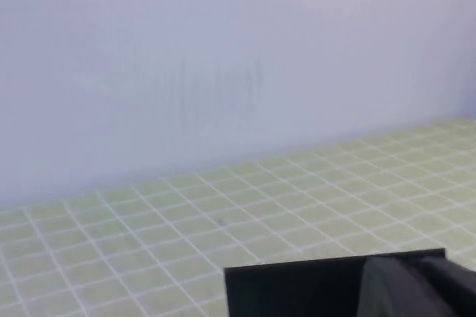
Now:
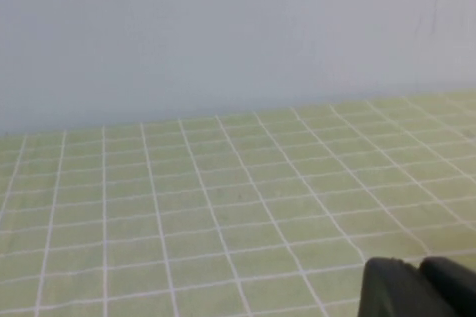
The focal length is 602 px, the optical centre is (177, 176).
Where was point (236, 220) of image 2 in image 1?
out of view
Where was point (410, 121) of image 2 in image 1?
[171, 209]
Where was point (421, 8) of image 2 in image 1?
[172, 101]
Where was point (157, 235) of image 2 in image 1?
out of view
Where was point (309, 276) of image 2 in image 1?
out of view
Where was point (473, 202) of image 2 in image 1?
[224, 302]
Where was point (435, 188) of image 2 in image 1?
[193, 288]
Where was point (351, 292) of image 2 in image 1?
out of view
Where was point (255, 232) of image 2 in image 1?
out of view
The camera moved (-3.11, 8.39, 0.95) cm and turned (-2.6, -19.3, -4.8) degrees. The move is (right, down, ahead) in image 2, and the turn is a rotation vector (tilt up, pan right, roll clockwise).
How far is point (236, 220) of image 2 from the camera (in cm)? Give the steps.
Same point in image 1: out of view, so can't triangulate
Depth ≈ 53.5 cm
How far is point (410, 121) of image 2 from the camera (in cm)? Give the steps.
Same point in image 1: (171, 209)
Lens distortion: small
Without the rotation = (171, 209) rotated by (2.6, 19.3, 4.8) degrees = (379, 191)
Parallax in y = 191 - 121 = 70 px
Pixels from centre = 191 - 176 = 15 px
Depth = (focal length × move down - pixels from centre × move ahead) / parallax = (602 × 8.39 - 15 × 0.95) / 70 = (5050.78 - 14.25) / 70 = 5036.53 / 70 = 72.0 cm
